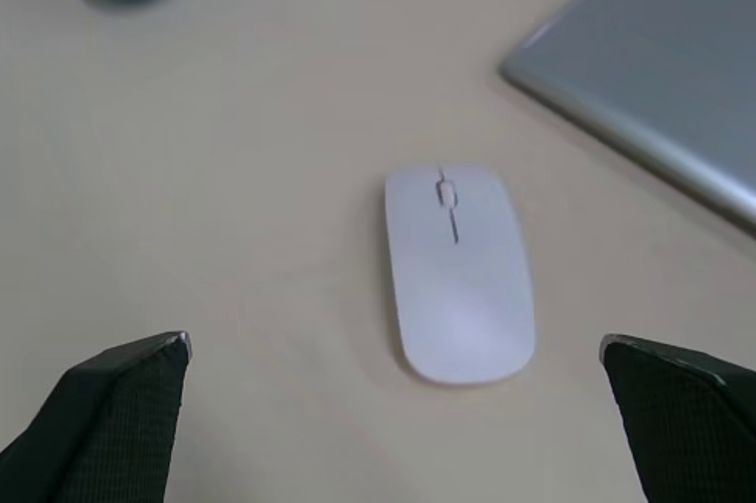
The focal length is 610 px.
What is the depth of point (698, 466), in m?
0.075
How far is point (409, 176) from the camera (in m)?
0.287
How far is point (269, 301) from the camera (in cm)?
27.2
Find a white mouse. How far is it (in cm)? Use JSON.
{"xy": [462, 278], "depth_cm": 25.6}
